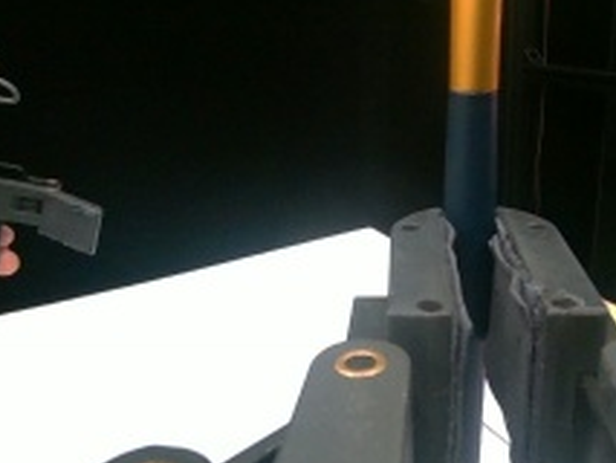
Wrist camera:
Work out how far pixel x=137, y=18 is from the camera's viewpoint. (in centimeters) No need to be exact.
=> 111cm
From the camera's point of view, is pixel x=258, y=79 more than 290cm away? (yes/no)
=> No
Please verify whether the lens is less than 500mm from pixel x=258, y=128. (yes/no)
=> No
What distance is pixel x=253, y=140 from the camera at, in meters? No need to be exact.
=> 1.25m
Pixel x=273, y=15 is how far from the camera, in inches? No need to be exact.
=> 48in
